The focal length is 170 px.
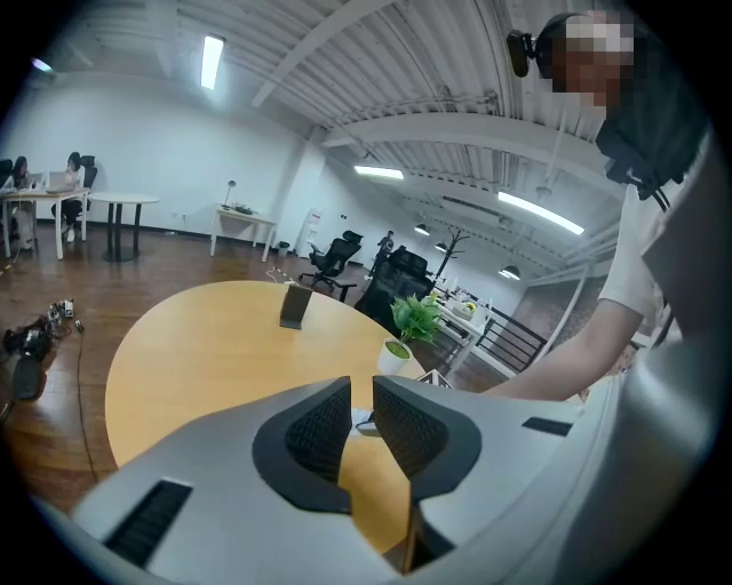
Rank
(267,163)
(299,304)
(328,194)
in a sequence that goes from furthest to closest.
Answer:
(328,194) > (267,163) > (299,304)

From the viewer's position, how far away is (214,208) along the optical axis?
8.510 ft

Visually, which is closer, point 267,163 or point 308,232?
point 267,163

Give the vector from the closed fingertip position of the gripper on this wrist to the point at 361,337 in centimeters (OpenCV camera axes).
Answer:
(-0.6, 17.3, 64.2)

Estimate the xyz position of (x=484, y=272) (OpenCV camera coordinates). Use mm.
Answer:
(3673, -434, 4523)

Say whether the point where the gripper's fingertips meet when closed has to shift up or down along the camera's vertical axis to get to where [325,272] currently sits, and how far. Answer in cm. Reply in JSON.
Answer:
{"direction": "up", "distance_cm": 29.2}

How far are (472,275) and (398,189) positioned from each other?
11.828ft

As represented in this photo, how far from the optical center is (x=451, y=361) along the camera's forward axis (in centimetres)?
253.7

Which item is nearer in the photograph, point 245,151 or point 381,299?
point 381,299

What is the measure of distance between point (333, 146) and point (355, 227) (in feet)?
8.305

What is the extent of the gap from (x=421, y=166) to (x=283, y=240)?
11.973 ft

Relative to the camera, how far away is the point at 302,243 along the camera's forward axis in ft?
13.694

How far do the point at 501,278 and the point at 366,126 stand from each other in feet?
16.660

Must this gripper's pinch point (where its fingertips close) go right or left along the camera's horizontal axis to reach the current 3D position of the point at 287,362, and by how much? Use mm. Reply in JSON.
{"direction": "left", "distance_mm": 225}

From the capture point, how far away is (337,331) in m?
0.717

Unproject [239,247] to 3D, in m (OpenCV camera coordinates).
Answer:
(-2.518, -0.821, 3.097)

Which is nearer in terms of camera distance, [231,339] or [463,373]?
[231,339]

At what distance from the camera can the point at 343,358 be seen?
0.581 meters

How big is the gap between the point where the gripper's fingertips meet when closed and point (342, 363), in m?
0.494

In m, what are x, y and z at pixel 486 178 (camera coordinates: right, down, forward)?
(2.353, -2.041, 2.509)

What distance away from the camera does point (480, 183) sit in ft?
8.948

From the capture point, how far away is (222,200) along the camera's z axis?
8.673 ft

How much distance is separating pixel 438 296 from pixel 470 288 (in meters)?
3.383

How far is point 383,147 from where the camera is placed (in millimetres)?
3160

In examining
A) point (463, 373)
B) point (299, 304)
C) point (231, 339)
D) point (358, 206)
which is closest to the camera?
point (231, 339)

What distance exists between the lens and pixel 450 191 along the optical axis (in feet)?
11.305

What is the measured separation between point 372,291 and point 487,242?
4.936 m
